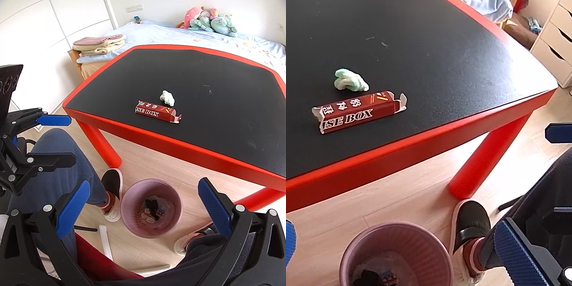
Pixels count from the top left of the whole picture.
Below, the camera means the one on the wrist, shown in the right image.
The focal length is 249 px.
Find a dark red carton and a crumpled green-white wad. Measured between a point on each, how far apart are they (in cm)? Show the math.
Dark red carton: at (358, 116), depth ≈ 23.7 cm
Crumpled green-white wad: at (350, 80), depth ≈ 25.1 cm
Difference across the image ≈ 4.2 cm
Depth difference = 25.1 - 23.7 = 1.4 cm
Total distance = √(difference across the image² + depth difference²) = √(4.2² + 1.4²) = 4.4 cm
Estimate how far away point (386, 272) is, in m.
0.575
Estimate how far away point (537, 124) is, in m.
1.051
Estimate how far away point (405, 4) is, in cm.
43.4
